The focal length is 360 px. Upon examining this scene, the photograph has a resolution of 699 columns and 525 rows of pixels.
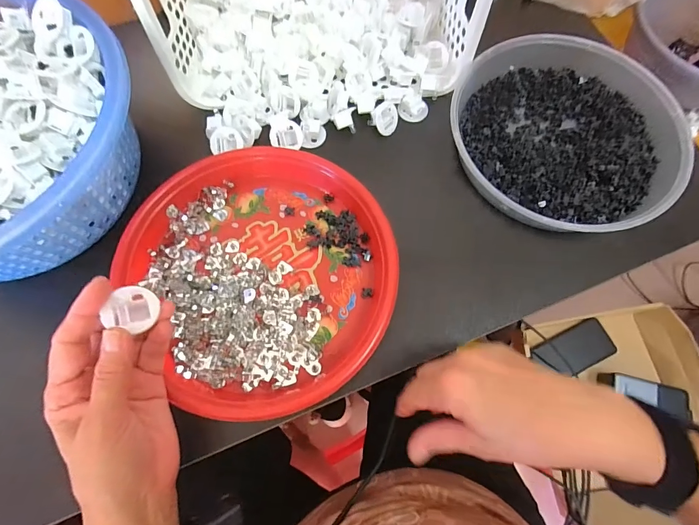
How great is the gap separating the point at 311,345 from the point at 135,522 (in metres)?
0.162

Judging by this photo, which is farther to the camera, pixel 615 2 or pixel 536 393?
pixel 615 2

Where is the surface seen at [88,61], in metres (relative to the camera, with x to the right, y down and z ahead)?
(-0.220, -0.170, 0.307)

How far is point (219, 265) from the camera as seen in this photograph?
0.339 meters

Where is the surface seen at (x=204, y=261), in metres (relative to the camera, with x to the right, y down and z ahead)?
(-0.136, -0.001, 0.341)

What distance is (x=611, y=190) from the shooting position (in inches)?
14.27

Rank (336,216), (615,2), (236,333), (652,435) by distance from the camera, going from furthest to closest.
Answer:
1. (615,2)
2. (336,216)
3. (236,333)
4. (652,435)

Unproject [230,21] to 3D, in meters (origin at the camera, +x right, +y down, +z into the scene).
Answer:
(-0.124, -0.251, 0.378)

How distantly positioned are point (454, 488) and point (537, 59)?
0.479m

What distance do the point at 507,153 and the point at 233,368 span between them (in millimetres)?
337

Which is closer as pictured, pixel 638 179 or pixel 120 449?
pixel 120 449

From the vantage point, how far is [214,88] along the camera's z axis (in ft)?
1.288

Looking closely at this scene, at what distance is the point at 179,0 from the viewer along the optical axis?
37.1cm

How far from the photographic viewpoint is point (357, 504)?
360mm

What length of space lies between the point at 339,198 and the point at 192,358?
0.200m

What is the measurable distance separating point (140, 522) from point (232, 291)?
0.565ft

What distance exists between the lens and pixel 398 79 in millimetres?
405

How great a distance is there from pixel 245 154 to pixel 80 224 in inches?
6.09

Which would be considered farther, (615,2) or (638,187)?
(615,2)

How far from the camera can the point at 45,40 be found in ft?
1.000

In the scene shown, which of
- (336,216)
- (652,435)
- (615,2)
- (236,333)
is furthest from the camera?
(615,2)

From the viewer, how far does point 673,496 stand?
206 mm

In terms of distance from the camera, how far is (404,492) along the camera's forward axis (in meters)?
0.370
